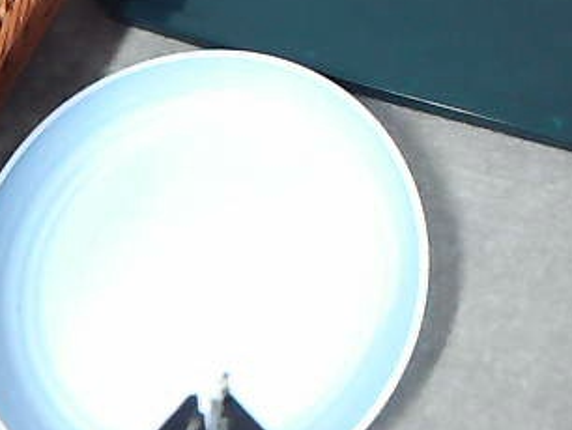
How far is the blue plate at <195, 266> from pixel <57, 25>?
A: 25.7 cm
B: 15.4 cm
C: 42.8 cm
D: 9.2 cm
B
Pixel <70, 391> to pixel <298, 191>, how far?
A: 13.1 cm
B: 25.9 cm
A
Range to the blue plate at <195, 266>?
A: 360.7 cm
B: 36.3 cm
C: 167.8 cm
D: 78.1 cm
B
